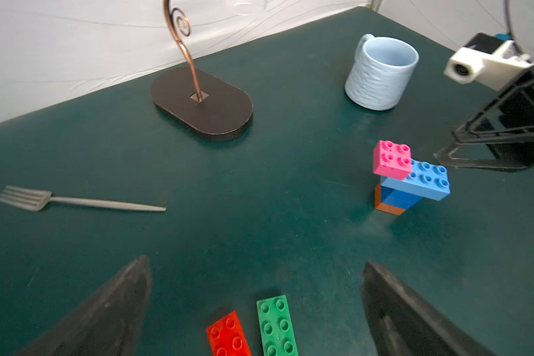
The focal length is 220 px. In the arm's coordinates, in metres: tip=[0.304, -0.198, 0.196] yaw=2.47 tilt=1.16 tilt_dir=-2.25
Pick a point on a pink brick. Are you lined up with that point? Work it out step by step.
Pink brick: at (391, 160)
Spot straight below the gripper: (256, 319)
Error right in the picture ~ 0.144 m
Error up in the picture ~ 0.122 m
Picture right, in the arm's axes = (cos(yaw), sin(yaw)) = (cos(2.47), sin(2.47)) = (-0.783, 0.622)
Picture up, in the arm's axes = (-sin(yaw), cos(yaw)) = (-0.622, -0.783)
Move = error right * picture right + error up * picture up = 0.144 * (-0.783, 0.622) + 0.122 * (-0.622, -0.783) = (-0.189, -0.006) m
New position = tip + move = (0.304, -0.198) + (-0.189, -0.006) = (0.115, -0.204) m
Distance to move = sqrt((-0.189)**2 + (-0.006)**2) = 0.189 m
Lined up (within 0.02 m)? 0.189 >= 0.02, so no
